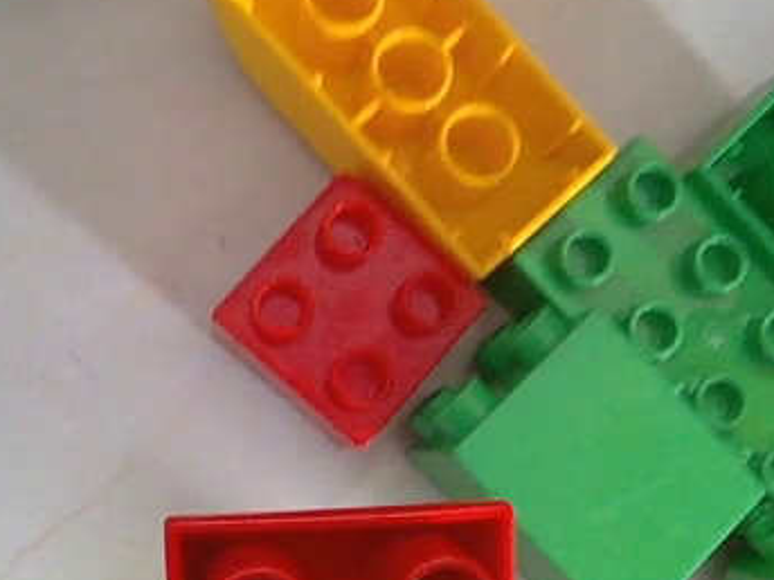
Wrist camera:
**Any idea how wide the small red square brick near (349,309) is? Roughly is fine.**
about 3 centimeters

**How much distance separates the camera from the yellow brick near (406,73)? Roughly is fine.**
about 14 centimeters

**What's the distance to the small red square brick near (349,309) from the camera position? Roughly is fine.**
about 14 centimeters

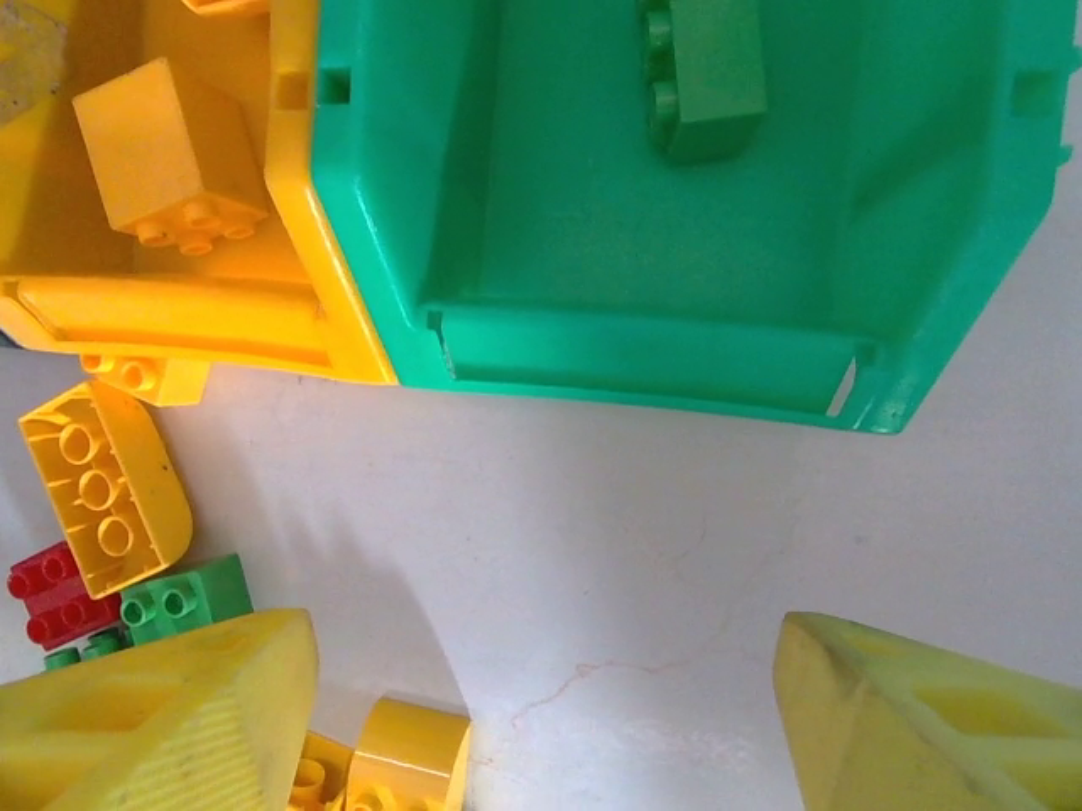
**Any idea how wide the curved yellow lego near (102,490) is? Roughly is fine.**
about 4 centimeters

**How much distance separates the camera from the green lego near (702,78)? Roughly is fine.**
about 15 centimeters

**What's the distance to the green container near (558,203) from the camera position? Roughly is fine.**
about 19 centimeters

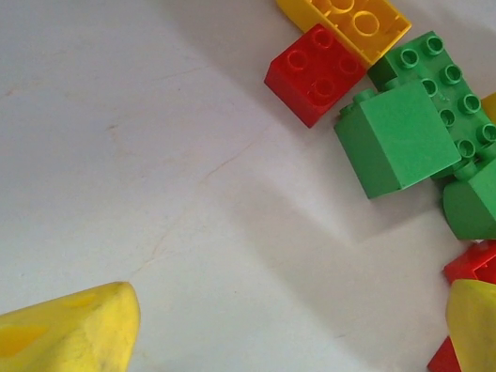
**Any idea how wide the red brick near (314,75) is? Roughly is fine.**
about 4 centimeters

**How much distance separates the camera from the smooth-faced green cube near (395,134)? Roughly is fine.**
about 15 centimeters

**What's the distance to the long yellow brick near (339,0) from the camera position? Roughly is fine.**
about 17 centimeters

